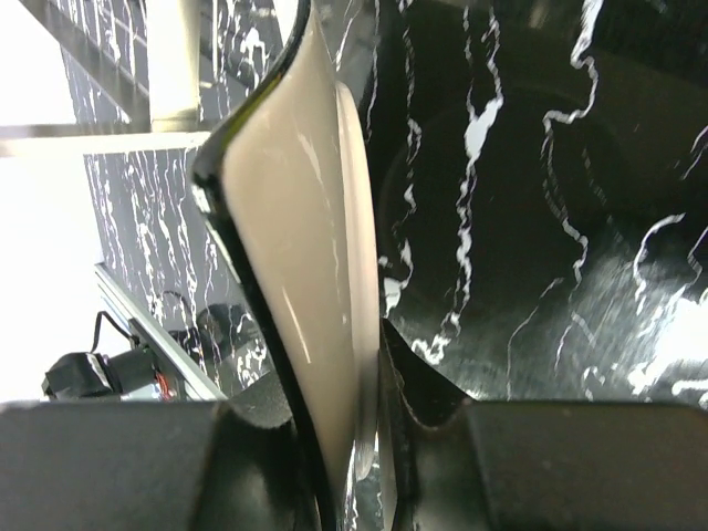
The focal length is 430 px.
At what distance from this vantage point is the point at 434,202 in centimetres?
22.6

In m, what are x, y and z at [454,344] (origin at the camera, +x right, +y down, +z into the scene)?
(0.054, 0.042, 0.242)

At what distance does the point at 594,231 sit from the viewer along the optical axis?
17.3 centimetres

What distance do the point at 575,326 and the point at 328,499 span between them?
0.148 meters

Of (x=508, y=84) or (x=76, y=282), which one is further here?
(x=76, y=282)

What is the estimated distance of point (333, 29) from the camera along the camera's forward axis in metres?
0.244

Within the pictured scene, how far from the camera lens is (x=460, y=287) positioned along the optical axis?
22.8 centimetres

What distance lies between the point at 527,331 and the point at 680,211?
8.2 cm

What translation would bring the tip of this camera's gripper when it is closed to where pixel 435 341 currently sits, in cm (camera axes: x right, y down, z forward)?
(4.6, 2.2, 10.2)

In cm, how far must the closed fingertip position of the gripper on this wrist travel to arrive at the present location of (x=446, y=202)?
10.1

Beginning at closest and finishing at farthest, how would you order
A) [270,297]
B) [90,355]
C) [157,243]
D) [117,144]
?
[270,297] < [117,144] < [157,243] < [90,355]

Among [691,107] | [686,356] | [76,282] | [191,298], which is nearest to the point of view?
[691,107]

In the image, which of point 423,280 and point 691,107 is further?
point 423,280

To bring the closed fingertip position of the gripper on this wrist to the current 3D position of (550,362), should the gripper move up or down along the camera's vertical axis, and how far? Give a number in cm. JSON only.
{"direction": "down", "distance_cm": 2.4}

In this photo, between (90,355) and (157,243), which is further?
(90,355)

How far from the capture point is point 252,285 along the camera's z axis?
6.2 cm

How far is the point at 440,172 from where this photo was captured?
0.716ft

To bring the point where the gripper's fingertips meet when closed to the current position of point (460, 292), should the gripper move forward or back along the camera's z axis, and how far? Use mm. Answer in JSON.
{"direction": "forward", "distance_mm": 80}

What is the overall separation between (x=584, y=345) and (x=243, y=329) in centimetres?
32.8

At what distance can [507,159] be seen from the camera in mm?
191

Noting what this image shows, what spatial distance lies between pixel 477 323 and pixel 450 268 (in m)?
0.032

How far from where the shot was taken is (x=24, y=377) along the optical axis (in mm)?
863

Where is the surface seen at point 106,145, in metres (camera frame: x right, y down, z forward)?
(-0.137, -0.068, 0.234)

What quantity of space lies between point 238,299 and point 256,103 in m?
0.374

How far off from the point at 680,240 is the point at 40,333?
103.3cm

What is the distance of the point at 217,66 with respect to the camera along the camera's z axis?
340mm

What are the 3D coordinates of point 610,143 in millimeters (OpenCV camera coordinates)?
(94, -47, 161)
